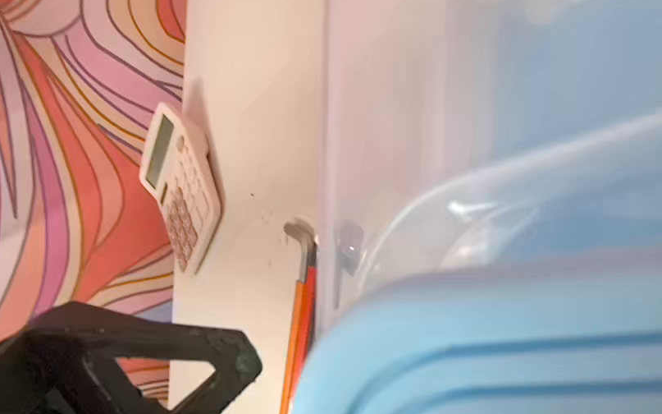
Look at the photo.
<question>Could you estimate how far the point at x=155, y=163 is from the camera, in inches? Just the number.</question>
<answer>25.1</answer>
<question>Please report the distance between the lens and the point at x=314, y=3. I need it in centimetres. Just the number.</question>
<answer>40.4</answer>
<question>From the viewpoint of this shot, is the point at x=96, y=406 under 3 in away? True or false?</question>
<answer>false</answer>
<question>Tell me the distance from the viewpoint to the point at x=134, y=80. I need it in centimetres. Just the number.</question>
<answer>71.8</answer>
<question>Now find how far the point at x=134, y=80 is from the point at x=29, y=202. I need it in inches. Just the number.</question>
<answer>7.5</answer>
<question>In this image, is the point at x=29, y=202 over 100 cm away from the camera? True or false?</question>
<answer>false</answer>
